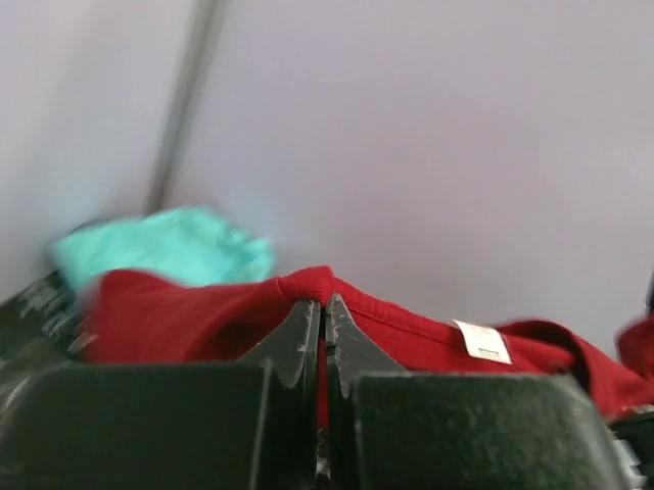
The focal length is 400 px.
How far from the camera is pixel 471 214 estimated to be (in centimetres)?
73.1

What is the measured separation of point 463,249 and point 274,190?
0.40 m

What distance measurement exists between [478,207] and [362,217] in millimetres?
220

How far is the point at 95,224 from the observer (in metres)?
0.73

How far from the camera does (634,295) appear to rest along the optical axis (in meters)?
0.72

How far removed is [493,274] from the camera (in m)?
0.77

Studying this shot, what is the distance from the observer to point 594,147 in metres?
0.62

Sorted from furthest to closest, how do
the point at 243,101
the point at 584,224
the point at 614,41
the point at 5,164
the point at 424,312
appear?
the point at 424,312 > the point at 243,101 > the point at 584,224 > the point at 614,41 > the point at 5,164

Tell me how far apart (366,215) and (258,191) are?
23.3cm

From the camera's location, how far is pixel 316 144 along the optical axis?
2.471 ft

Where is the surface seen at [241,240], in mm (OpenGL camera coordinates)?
(-189, 18, -868)

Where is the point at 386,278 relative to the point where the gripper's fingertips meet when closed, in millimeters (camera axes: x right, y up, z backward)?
(125, -43, -696)

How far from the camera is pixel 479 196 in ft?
2.33

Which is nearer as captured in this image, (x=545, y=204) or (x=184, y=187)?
(x=545, y=204)

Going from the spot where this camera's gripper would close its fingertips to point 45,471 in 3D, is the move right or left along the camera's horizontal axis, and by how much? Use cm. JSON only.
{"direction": "left", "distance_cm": 1.9}

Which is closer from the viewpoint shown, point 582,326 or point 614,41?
point 614,41

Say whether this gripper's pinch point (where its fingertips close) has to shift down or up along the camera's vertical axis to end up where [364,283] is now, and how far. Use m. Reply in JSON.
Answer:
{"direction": "down", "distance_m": 0.056}

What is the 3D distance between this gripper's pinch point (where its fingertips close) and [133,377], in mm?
116

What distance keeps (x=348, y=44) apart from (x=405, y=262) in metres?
0.42

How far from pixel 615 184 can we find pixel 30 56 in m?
0.83

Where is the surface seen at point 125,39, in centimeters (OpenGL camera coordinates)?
(-28.3, 29.2, -54.8)

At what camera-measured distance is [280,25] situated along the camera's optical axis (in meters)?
0.67

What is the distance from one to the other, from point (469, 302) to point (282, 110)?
0.53 metres

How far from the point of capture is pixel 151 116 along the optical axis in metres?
0.71

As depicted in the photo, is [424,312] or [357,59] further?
[424,312]

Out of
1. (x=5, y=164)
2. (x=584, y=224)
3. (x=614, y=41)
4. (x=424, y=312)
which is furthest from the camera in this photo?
(x=424, y=312)

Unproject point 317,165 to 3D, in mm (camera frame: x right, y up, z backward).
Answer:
(-22, 161, -774)
